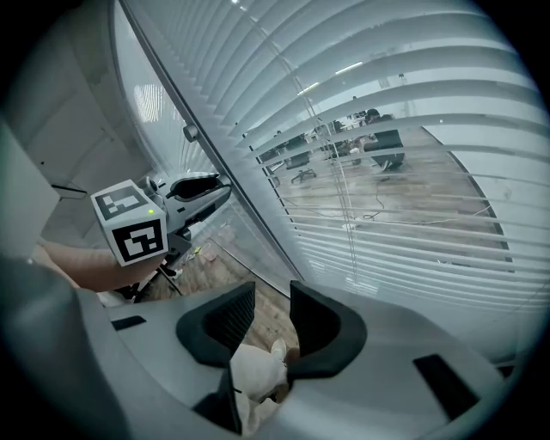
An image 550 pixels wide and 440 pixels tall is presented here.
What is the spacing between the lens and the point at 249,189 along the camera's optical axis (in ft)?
0.781

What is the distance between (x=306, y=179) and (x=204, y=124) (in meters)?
0.192

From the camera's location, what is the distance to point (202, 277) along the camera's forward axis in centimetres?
196.7

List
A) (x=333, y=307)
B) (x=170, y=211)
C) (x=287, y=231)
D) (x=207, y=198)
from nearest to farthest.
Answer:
1. (x=333, y=307)
2. (x=170, y=211)
3. (x=207, y=198)
4. (x=287, y=231)

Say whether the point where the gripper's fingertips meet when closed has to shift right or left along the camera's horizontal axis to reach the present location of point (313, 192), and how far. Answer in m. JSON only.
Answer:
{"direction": "right", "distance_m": 0.063}

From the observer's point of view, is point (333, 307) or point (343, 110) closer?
point (333, 307)

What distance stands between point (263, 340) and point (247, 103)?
1.283 m

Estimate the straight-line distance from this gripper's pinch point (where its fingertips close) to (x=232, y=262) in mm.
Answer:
2006

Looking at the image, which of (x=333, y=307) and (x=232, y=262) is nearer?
(x=333, y=307)

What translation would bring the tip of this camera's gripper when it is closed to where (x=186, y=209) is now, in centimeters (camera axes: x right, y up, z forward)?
(-11.3, 6.7, 5.2)

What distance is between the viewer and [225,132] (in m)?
0.184

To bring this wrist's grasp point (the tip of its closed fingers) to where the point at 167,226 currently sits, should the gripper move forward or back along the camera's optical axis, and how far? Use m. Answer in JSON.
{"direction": "forward", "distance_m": 0.027}

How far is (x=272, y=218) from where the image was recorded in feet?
0.895

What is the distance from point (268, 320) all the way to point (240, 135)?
1.225 metres

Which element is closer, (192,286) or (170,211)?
(170,211)

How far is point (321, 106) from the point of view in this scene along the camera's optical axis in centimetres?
9.6

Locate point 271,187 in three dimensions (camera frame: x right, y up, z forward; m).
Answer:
(-0.005, 0.056, 0.227)

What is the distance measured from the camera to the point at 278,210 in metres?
0.261

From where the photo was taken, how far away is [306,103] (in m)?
0.102

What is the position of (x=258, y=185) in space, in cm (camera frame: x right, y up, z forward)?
(-3.0, 6.4, 23.6)

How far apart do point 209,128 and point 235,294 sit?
0.793 ft

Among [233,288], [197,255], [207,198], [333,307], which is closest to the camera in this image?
[333,307]

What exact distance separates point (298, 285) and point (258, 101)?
200 millimetres

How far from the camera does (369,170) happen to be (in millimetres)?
111

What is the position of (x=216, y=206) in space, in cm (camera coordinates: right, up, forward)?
(-9.5, 2.1, 20.4)

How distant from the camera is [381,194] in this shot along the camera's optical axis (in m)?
0.117
